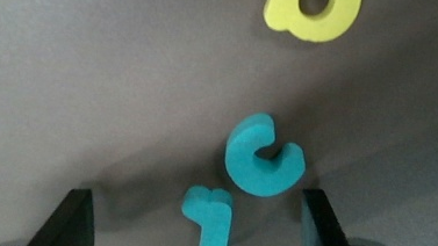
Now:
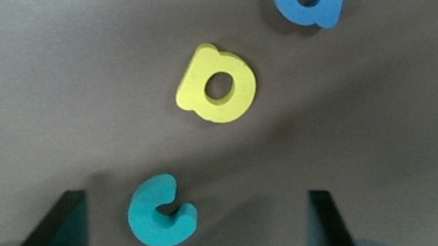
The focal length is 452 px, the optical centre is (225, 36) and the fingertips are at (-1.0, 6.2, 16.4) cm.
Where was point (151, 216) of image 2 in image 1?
[250, 161]
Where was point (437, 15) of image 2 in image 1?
out of view
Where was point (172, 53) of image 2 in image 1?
out of view
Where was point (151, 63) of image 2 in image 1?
out of view
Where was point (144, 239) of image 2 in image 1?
[246, 187]
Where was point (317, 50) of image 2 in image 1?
out of view
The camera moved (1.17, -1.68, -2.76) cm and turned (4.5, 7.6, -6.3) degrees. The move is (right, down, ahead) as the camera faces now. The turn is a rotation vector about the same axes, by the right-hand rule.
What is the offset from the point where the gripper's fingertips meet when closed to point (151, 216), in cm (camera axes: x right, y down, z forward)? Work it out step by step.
In image 1: (250, 161)
Lens distortion: small
Corrected for the turn = (250, 161) rotated by (-4.5, -7.6, 6.3) degrees = (174, 199)
Shift in x = 174 − 151 = 23 px
Pixels from centre = 174 − 225 = -51 px
Depth = (focal length × move right − pixels from centre × move ahead) ÷ shift = (452 × 1.17 − (-51) × (-2.76)) ÷ 23 = (528.84 − 140.76) ÷ 23 = 388.08 ÷ 23 = 16.9 cm
Right of the camera = (x − centre x) × depth ÷ focal length = (151 − 225) × 16.9 ÷ 452 = -2.8 cm
Down from the camera = (y − centre y) × depth ÷ focal length = (216 − 36) × 16.9 ÷ 452 = 6.7 cm
From the fingertips = (right, down, depth) − fingertips = (-2.8, 6.7, 16.9) − (-1.0, 6.2, 16.4) = (-1.8, 0.5, 0.5) cm
If I closed now, would that point be between the fingertips? yes
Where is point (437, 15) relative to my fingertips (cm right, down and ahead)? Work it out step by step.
In image 1: out of view, so can't triangulate
Depth ≈ 16.9 cm
Right of the camera = (x − centre x) × depth ÷ focal length = (437 − 225) × 16.9 ÷ 452 = 7.9 cm
Down from the camera = (y − centre y) × depth ÷ focal length = (15 − 36) × 16.9 ÷ 452 = -0.8 cm
From the fingertips = (right, down, depth) − fingertips = (7.9, -0.8, 16.9) − (-1.0, 6.2, 16.4) = (8.9, -7.0, 0.5) cm
If I closed now, would that point be between the fingertips? no
